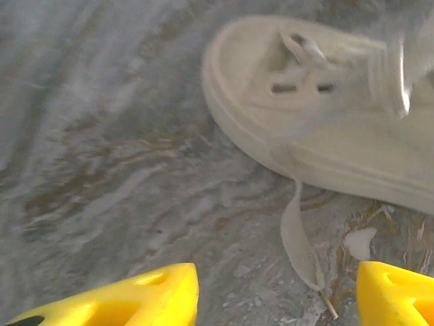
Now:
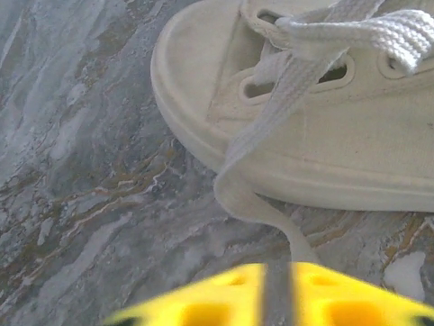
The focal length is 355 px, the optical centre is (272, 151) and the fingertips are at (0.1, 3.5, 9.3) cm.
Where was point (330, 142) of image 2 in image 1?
[322, 135]
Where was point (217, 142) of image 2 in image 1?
[245, 122]
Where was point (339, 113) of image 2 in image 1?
[333, 115]
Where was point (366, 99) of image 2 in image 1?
[350, 109]
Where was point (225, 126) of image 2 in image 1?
[253, 111]
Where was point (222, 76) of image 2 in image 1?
[257, 74]
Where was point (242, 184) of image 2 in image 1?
[255, 156]
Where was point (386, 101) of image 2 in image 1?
[363, 112]
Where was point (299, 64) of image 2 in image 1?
[313, 77]
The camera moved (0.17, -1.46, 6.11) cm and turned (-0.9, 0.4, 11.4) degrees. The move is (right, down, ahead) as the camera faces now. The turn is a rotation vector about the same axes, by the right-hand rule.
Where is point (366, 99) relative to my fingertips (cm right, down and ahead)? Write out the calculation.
Same point in image 1: (350, 109)
Lens distortion: small
Without the rotation = (350, 109) rotated by (0.9, -0.4, -11.4) degrees = (337, 89)
Shift in x = 337 − 366 = -29 px
Pixels from centre = 337 − 272 = 65 px
Depth = (focal length × move right − pixels from centre × move ahead) ÷ shift = (355 × 0.17 − 65 × 6.11) ÷ (-29) = (60.35 − 397.15) ÷ (-29) = -336.8 ÷ (-29) = 11.6 cm
Right of the camera = (x − centre x) × depth ÷ focal length = (366 − 272) × 11.6 ÷ 355 = 3.1 cm
Down from the camera = (y − centre y) × depth ÷ focal length = (99 − 151) × 11.6 ÷ 355 = -1.7 cm
From the fingertips = (right, down, depth) − fingertips = (3.1, -1.7, 11.6) − (0.1, 3.5, 9.3) = (3.0, -5.2, 2.3) cm
Would the fingertips close on that exact spot? no
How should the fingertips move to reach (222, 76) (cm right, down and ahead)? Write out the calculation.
Same point in image 1: (257, 74)
Lens distortion: small
Without the rotation = (257, 74) rotated by (0.9, -0.4, -11.4) degrees = (239, 73)
Shift in x = 239 − 222 = 17 px
Pixels from centre = 239 − 272 = -33 px
Depth = (focal length × move right − pixels from centre × move ahead) ÷ shift = (355 × 0.17 − (-33) × 6.11) ÷ 17 = (60.35 − (-201.63)) ÷ 17 = 261.98 ÷ 17 = 15.4 cm
Right of the camera = (x − centre x) × depth ÷ focal length = (222 − 272) × 15.4 ÷ 355 = -2.2 cm
Down from the camera = (y − centre y) × depth ÷ focal length = (76 − 151) × 15.4 ÷ 355 = -3.3 cm
From the fingertips = (right, down, depth) − fingertips = (-2.2, -3.3, 15.4) − (0.1, 3.5, 9.3) = (-2.3, -6.8, 6.1) cm
Would the fingertips close on that exact spot? no
